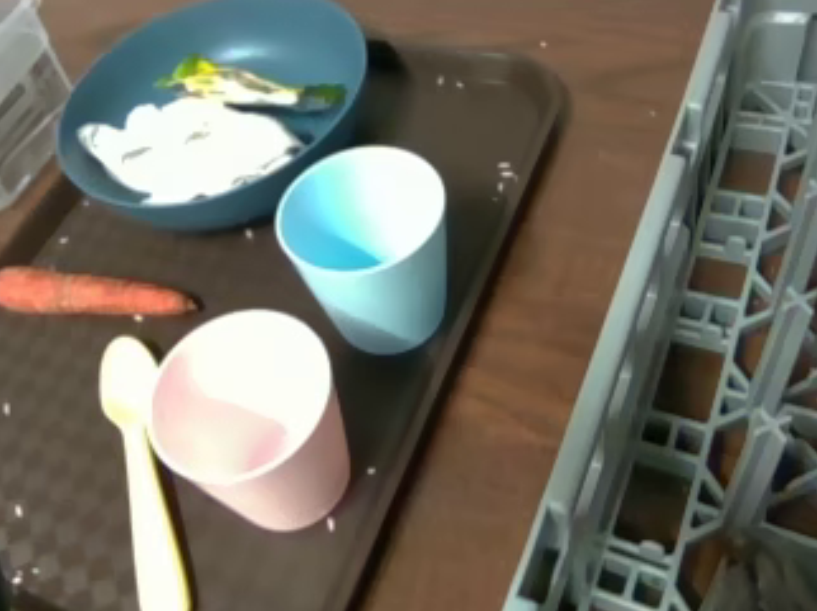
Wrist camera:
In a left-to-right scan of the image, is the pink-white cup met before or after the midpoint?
Before
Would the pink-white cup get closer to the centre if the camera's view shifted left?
Yes
